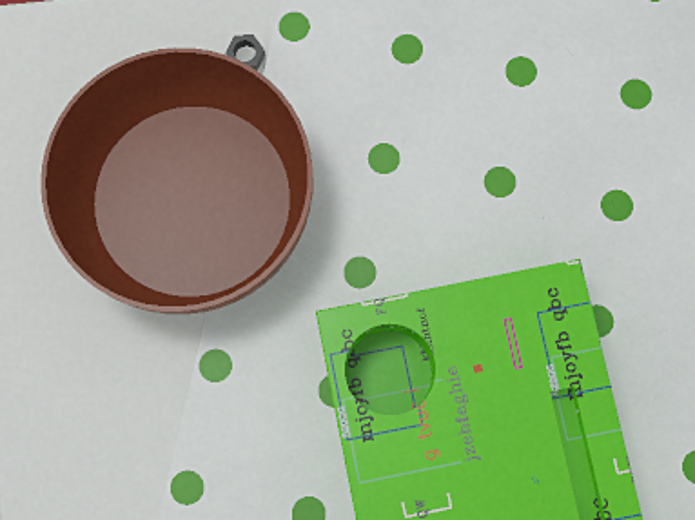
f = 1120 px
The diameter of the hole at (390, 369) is 1.2 in.
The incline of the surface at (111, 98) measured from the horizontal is 79°.
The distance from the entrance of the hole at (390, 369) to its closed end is 0.9 in.
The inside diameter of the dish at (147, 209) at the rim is 3.5 in.
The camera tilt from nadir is 10°.
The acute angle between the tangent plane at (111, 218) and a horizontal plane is 0°.
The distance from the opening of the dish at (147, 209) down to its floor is 1.4 in.
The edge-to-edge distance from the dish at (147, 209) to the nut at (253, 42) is 0.5 in.
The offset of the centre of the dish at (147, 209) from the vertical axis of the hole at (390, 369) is 3.8 in.
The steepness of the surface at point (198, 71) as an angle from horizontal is 81°.
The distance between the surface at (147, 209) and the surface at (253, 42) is 2.9 in.
